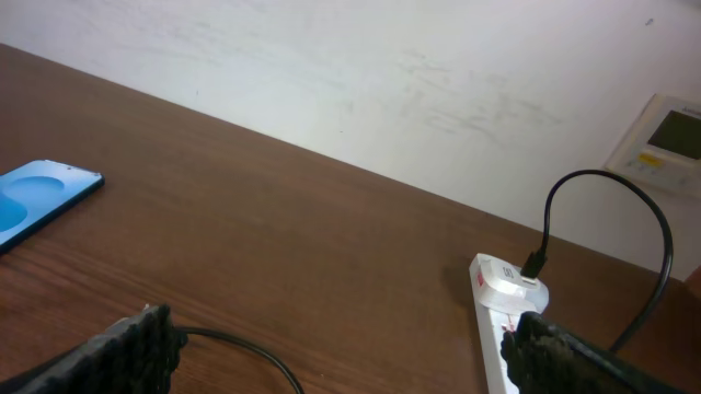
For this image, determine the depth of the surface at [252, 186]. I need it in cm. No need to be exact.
48 cm.
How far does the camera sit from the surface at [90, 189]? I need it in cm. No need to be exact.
37 cm.
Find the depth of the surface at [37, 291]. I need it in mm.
263 mm.
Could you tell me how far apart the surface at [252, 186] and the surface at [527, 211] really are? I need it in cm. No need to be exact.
47 cm.
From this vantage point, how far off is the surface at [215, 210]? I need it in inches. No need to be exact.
16 in.
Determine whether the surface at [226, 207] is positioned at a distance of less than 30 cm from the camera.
Nope.
